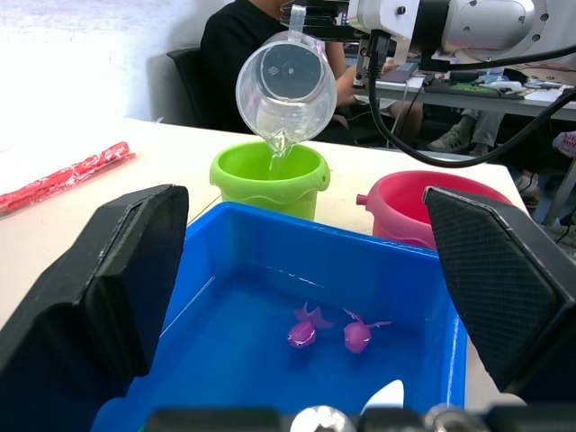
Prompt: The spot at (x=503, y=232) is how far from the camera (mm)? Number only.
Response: 67

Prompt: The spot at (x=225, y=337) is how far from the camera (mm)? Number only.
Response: 256

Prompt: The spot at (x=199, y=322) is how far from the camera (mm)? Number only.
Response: 268

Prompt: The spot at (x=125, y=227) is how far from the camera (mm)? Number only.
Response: 66

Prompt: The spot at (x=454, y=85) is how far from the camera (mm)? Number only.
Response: 1032

